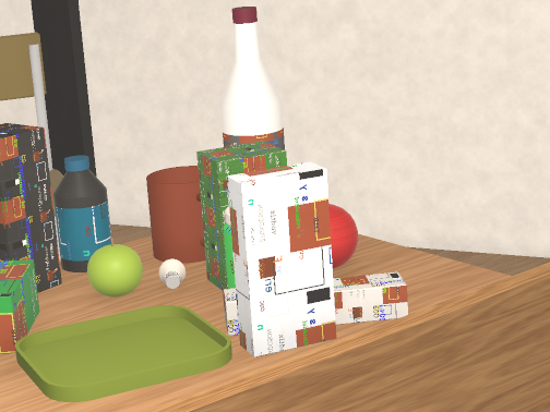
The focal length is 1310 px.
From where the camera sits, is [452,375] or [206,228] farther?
[206,228]

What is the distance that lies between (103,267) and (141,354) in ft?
0.606

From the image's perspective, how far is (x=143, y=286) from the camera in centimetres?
153.6

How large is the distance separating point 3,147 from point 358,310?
441 millimetres

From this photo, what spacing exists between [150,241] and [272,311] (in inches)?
17.56

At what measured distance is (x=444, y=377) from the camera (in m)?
1.026

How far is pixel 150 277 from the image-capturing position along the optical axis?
156.5cm

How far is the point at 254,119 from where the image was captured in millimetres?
1586

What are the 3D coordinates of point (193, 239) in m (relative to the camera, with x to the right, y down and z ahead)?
(-0.100, 0.041, 1.603)

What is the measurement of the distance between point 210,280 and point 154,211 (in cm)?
13.3

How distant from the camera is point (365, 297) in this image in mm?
1369

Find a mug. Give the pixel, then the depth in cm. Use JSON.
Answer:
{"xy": [176, 214], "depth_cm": 159.3}

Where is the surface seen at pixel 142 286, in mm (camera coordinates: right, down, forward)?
(-156, 94, 1536)

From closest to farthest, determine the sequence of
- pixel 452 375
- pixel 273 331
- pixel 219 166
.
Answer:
pixel 452 375, pixel 273 331, pixel 219 166

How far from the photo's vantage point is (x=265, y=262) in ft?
4.207

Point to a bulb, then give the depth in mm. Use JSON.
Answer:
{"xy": [171, 273], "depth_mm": 1499}

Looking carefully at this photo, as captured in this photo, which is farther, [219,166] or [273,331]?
[219,166]

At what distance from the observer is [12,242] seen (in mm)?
1495

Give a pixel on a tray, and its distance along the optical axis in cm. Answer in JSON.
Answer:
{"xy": [121, 352], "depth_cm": 132.8}

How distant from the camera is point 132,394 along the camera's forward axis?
1.233 m
